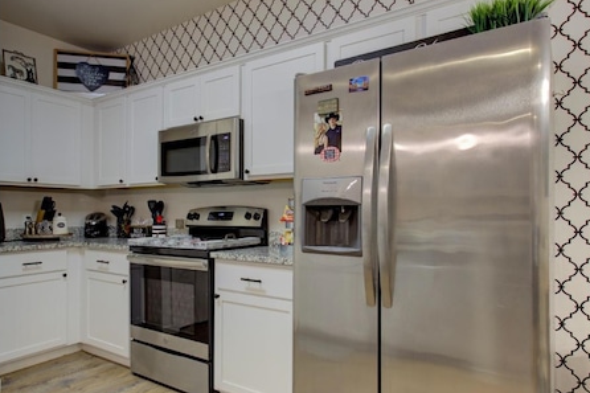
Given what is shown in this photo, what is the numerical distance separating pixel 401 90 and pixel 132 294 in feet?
7.06

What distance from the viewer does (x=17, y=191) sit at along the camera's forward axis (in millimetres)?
3232

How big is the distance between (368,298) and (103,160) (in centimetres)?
278

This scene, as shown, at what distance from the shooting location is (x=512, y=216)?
143 centimetres

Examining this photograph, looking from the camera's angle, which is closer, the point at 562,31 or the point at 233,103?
the point at 562,31

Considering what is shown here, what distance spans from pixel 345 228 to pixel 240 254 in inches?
30.8

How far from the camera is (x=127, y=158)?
331 cm

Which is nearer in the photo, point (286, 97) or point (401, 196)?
point (401, 196)

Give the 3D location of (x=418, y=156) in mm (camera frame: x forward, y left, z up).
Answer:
(1573, -439, 142)

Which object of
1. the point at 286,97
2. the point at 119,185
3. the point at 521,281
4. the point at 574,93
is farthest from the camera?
the point at 119,185

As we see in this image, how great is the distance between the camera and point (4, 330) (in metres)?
2.55

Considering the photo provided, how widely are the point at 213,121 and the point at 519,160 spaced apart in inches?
76.0

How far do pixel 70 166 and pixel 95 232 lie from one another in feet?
2.15

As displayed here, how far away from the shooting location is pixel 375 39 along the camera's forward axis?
236 centimetres

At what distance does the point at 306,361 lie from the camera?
181cm

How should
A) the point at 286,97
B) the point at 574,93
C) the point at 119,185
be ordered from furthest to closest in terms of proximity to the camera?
1. the point at 119,185
2. the point at 286,97
3. the point at 574,93

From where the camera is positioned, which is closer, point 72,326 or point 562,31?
point 562,31

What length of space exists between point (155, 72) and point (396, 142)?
2830mm

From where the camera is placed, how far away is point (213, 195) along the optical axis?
3201mm

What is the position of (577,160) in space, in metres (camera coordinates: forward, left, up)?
(2.10, -1.29, 0.16)

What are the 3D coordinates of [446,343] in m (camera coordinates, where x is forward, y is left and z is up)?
(1.51, -0.52, -0.52)

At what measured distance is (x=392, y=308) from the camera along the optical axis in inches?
63.0

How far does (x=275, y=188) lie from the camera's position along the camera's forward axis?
9.60 ft
